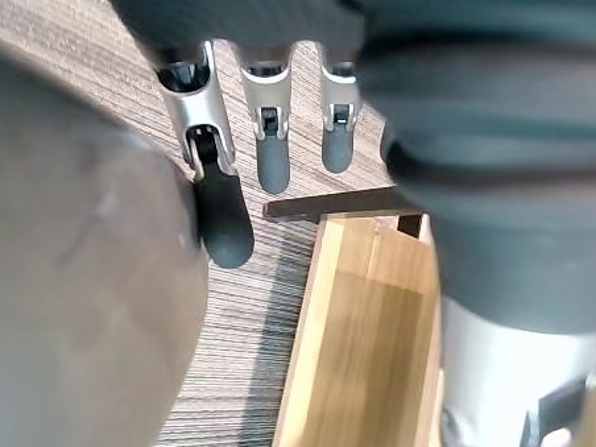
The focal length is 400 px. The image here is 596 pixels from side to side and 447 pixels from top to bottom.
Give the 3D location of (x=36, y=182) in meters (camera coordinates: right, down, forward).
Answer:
(-0.041, -0.006, 0.062)

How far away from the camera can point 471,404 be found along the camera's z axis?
0.211ft

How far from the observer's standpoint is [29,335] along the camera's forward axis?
6.0cm

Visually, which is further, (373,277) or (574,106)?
(373,277)

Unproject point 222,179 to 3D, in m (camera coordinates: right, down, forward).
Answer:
(-0.024, -0.014, 0.125)

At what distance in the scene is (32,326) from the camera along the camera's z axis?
0.199 feet

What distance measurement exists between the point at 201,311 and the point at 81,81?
376 millimetres

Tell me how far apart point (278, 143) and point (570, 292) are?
120mm

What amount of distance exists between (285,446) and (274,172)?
36.6cm

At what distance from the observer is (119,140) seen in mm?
76

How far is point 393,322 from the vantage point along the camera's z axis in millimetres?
499

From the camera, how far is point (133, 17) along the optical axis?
78 mm

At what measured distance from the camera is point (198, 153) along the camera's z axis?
13.9 centimetres

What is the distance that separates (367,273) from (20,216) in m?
0.431

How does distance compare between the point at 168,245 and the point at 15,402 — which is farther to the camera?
the point at 168,245

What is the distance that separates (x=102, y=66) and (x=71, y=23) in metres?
0.043

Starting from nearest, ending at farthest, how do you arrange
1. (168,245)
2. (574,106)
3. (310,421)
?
1. (574,106)
2. (168,245)
3. (310,421)

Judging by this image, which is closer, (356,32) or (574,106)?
(574,106)

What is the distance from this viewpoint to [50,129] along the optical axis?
0.207 ft

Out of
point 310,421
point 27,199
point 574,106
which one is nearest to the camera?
point 574,106

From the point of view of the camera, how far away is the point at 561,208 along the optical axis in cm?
4.7

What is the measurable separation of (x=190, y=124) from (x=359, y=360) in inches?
15.65

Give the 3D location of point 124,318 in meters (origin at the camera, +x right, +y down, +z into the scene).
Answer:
(-0.031, 0.017, 0.070)
